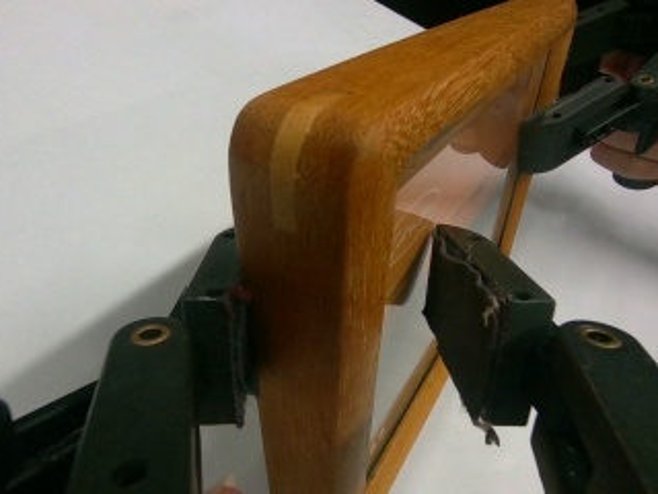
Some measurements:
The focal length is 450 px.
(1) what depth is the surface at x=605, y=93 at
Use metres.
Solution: 0.169
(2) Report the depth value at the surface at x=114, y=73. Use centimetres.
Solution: 24.5
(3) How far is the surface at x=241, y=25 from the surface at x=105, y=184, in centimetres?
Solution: 21.0
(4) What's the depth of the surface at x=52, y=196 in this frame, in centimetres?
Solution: 17.5
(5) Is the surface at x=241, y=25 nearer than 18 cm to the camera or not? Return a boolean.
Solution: false
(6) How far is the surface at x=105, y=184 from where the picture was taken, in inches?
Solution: 7.4
